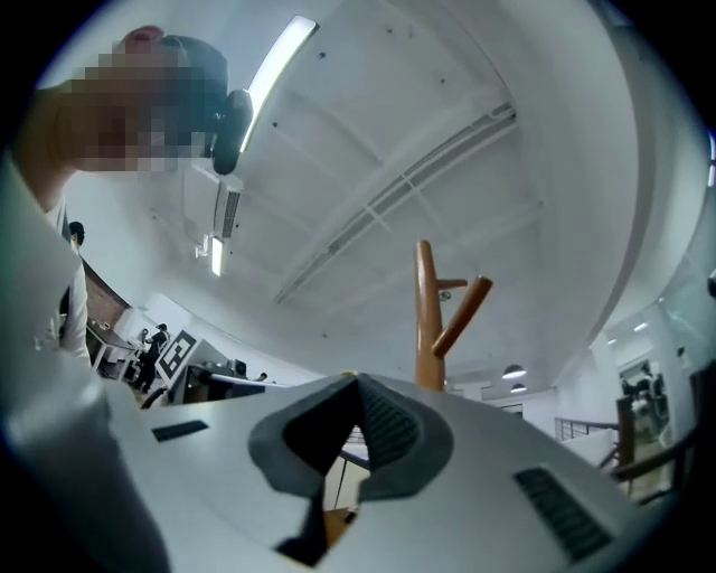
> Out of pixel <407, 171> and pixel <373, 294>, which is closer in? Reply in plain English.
Depth-wise, of pixel <407, 171> and pixel <373, 294>, the nearer is pixel <407, 171>.
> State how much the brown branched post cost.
Can't tell from the photo.
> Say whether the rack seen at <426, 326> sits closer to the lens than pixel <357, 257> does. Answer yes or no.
Yes.
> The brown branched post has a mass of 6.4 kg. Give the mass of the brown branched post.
The brown branched post has a mass of 6.4 kg.
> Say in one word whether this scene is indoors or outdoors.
Indoors
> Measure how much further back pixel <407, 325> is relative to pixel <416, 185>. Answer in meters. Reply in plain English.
The camera's distance to pixel <407, 325> is greater than its distance to pixel <416, 185> by 2.59 meters.
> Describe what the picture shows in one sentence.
A fisheye view past a grey and black gripper shows a brown branched post, a person with a blurred face on the left, and a white ceiling with long lights.
